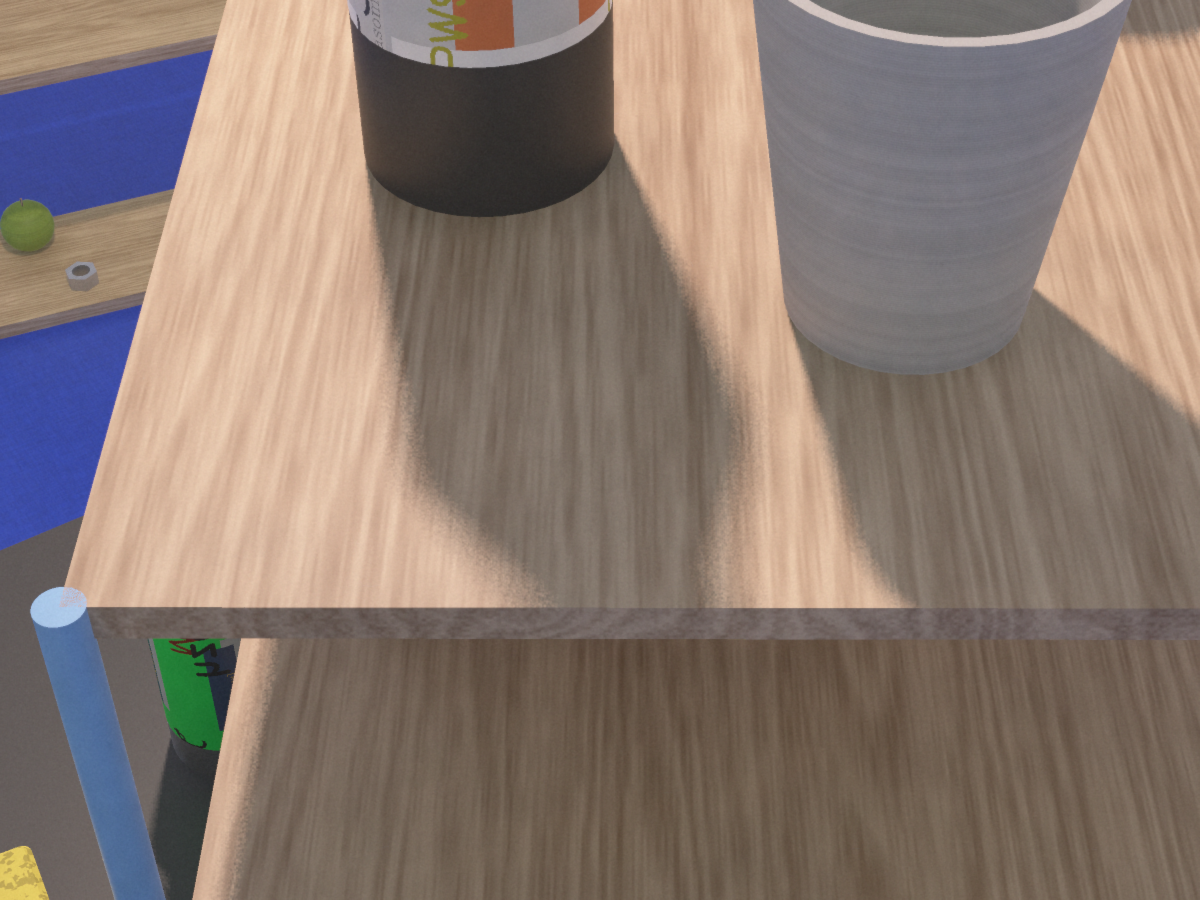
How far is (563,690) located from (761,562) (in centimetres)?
16.8

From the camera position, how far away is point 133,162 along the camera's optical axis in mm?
2565

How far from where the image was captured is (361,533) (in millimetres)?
400

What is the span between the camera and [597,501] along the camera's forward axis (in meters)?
0.406

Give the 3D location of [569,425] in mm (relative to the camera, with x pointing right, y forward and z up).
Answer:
(-6, 422, 5)

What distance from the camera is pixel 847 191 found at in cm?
39.9

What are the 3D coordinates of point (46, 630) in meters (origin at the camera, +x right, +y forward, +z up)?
(-0.103, 0.384, -0.033)

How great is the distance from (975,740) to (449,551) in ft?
0.646

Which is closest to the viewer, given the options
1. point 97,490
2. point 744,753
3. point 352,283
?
point 97,490

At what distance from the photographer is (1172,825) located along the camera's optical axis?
516 mm

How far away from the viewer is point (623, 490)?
0.408m

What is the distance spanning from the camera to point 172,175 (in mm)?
2544

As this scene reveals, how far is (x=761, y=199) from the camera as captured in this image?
1.569 ft

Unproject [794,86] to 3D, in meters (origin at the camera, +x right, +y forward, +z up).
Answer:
(0.037, 0.392, 0.069)

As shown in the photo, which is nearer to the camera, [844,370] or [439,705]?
[844,370]

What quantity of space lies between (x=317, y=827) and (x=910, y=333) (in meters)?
0.203

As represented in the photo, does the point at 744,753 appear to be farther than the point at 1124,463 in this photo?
Yes

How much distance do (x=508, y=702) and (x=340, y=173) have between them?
0.150 metres

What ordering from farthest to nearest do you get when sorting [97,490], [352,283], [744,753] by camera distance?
[744,753] → [352,283] → [97,490]

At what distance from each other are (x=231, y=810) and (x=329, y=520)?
14.9 cm

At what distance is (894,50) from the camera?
369mm

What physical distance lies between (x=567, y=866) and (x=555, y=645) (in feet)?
0.239

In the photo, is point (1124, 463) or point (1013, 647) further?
point (1013, 647)
